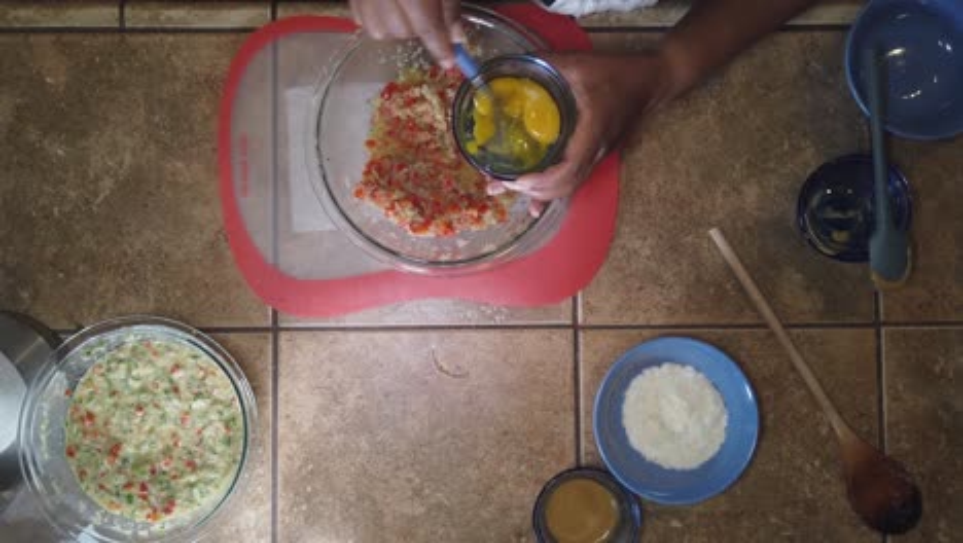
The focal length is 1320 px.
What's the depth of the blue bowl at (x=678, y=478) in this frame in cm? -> 129 centimeters
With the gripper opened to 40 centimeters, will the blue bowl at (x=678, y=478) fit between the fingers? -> Yep
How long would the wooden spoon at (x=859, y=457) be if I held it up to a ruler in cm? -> 34 centimeters
